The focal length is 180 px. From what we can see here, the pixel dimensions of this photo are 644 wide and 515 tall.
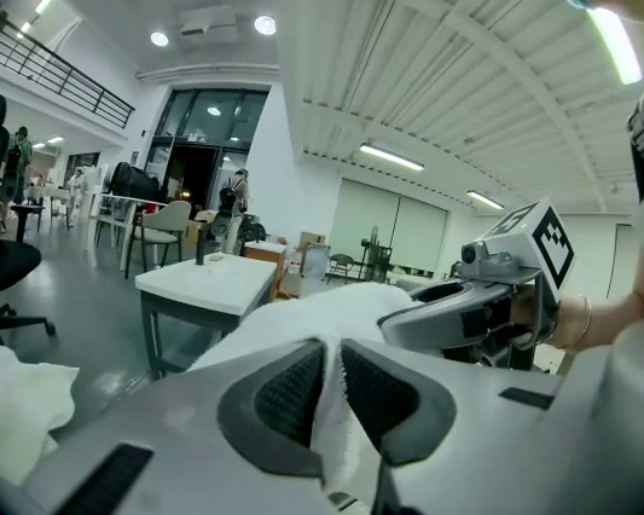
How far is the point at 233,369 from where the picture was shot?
6.9cm

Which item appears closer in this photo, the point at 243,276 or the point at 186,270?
the point at 186,270

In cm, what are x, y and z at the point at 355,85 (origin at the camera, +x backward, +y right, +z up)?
(-165.3, 38.8, 205.5)

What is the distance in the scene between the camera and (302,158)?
4.078m

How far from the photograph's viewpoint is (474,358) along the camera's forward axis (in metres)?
0.124

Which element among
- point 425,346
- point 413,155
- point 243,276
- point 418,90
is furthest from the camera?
point 413,155

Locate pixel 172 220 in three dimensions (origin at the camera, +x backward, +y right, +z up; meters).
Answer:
(-1.314, -1.295, 0.308)

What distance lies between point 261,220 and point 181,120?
401.6cm

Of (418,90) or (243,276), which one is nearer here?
(243,276)

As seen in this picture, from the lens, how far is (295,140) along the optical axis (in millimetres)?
3068

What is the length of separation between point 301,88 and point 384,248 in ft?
11.330

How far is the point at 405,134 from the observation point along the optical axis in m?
2.413

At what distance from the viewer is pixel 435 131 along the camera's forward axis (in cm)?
210.0

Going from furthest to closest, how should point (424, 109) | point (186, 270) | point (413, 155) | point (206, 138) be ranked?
point (206, 138) → point (413, 155) → point (424, 109) → point (186, 270)

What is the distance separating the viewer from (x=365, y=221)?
14.911 ft

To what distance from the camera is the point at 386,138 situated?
2635 millimetres

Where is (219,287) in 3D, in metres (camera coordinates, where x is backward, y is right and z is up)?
(-0.615, -0.373, -0.109)

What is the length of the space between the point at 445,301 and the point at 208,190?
5.418 m

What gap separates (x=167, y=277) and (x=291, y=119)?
2824 mm

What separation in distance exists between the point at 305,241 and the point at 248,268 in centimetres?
339.8

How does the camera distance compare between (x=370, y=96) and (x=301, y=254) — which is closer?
(x=370, y=96)

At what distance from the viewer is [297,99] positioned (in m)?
1.925

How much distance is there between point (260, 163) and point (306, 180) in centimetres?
118.9
